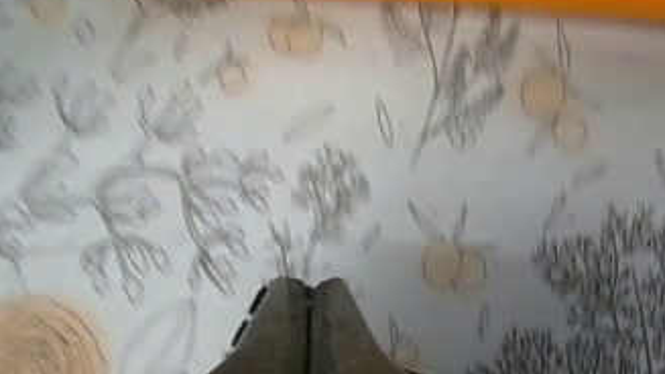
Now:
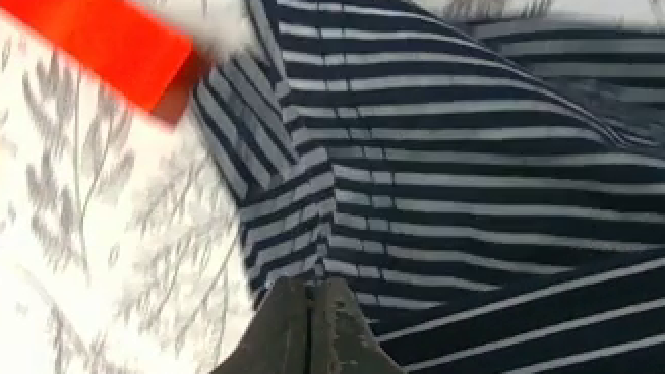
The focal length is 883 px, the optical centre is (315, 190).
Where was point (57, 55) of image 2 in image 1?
out of view
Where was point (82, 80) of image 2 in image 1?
out of view
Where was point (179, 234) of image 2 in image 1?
out of view
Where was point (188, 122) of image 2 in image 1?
out of view
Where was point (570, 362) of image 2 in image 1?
out of view
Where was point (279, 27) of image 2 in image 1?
out of view
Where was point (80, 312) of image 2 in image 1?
out of view
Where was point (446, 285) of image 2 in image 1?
out of view
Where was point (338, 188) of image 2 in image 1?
out of view
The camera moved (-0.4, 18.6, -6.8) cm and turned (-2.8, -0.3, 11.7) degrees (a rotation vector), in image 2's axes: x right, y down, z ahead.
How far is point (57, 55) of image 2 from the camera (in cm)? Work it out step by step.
In image 1: out of view, so can't triangulate
Depth ~ 27.8 cm
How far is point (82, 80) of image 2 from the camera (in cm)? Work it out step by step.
In image 1: out of view, so can't triangulate
Depth ~ 27.6 cm
